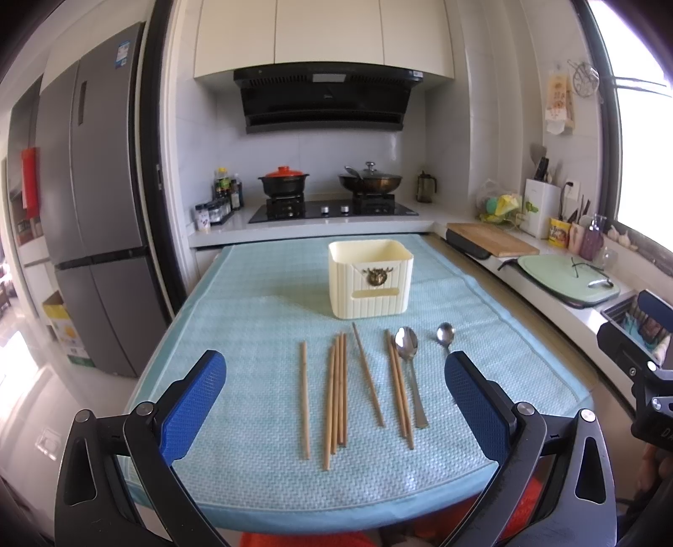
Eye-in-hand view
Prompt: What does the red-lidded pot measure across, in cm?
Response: 19.9 cm

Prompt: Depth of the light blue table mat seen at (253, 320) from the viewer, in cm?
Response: 52.6 cm

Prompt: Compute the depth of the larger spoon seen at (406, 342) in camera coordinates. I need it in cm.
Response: 42.9 cm

